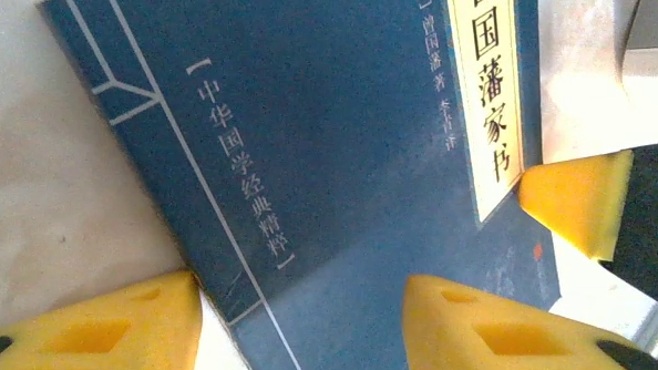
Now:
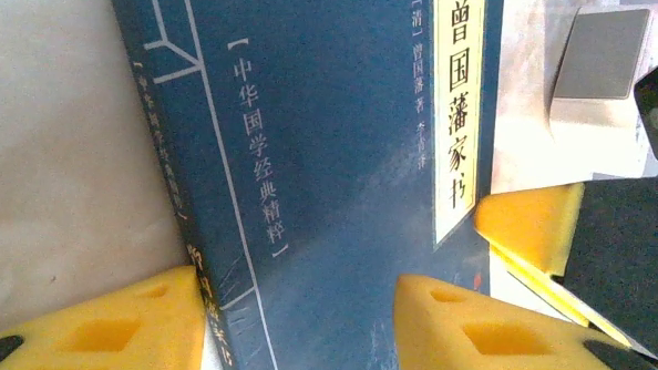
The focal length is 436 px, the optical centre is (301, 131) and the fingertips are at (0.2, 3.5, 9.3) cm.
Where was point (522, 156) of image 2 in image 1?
[586, 116]
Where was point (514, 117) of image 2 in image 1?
[577, 74]
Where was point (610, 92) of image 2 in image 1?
out of view
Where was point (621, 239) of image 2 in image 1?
out of view
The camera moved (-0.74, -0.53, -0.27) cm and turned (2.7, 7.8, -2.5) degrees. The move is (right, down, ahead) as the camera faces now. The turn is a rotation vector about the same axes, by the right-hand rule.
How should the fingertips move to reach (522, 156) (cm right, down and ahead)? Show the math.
Match in image 1: (586, 116)
Lens distortion: small, but the parallax is too slight for a reliable depth
Depth ≈ 23.7 cm
Right of the camera = (x − centre x) × depth ÷ focal length = (522 − 301) × 23.7 ÷ 436 = 12.0 cm
Down from the camera = (y − centre y) × depth ÷ focal length = (156 − 131) × 23.7 ÷ 436 = 1.4 cm
Offset = (right, down, depth) − fingertips = (12.0, 1.4, 23.7) − (0.2, 3.5, 9.3) = (11.8, -2.1, 14.4) cm
If I closed now, would that point be between the fingertips? no
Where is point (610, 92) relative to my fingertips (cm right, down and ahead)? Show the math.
Match in image 1: out of view, so can't triangulate
Depth ≈ 23.5 cm
Right of the camera ≈ 16.9 cm
Down from the camera ≈ -2.2 cm
Offset = (right, down, depth) − fingertips = (16.9, -2.2, 23.5) − (0.2, 3.5, 9.3) = (16.7, -5.7, 14.2) cm
If I closed now, would that point be between the fingertips? no
